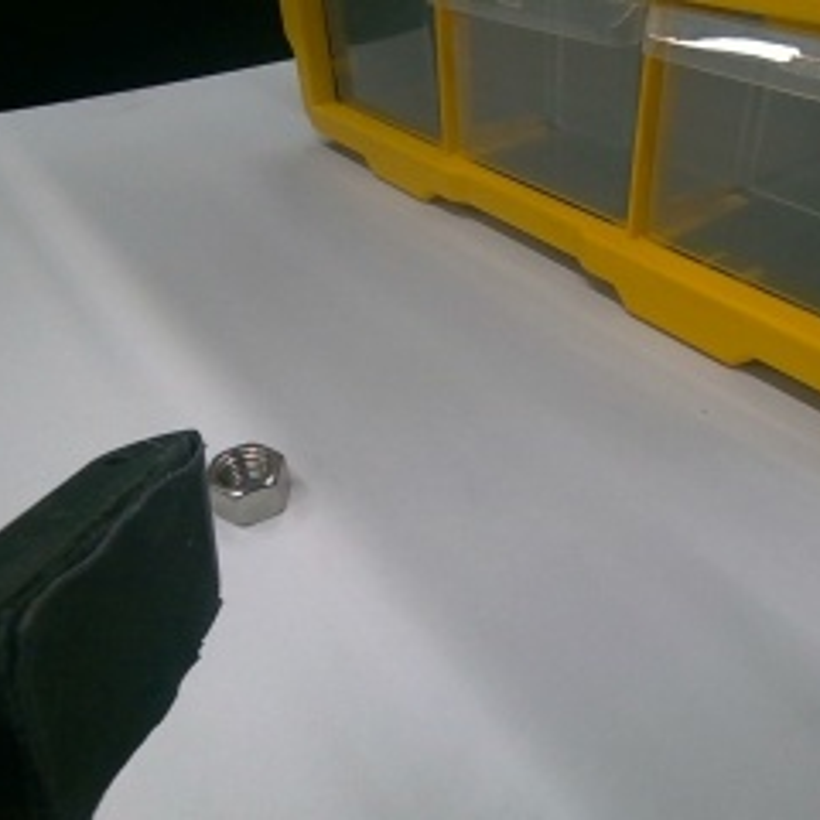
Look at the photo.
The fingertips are 8 cm off the tabletop.
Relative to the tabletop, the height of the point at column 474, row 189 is 2 cm.
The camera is 16 cm above the tabletop.
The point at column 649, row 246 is 3 cm above the tabletop.
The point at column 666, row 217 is 4 cm above the tabletop.
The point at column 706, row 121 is 8 cm above the tabletop.
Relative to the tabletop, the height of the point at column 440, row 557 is 0 cm.
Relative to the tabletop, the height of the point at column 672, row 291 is 2 cm.
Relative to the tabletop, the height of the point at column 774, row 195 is 6 cm.
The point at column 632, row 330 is 0 cm above the tabletop.
